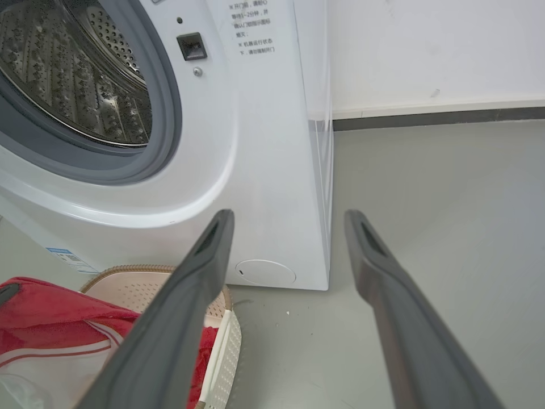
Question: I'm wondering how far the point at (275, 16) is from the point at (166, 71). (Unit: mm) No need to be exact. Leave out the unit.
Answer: 131

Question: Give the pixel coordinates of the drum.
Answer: (82, 85)

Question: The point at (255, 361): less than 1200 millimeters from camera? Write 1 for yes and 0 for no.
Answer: 1

